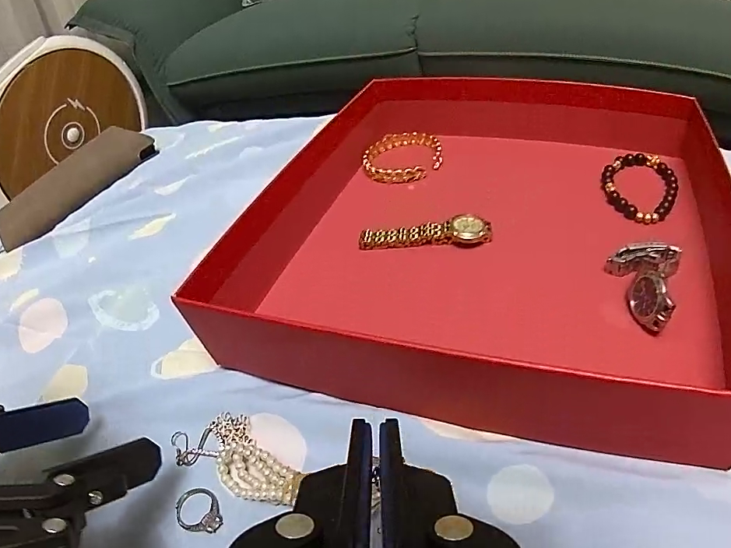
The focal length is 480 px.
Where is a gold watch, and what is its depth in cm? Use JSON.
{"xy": [462, 229], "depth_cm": 25.5}
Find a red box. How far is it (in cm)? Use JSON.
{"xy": [514, 334], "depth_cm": 20.9}
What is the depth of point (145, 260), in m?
0.316
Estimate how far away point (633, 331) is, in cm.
19.4
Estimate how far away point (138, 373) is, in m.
0.239
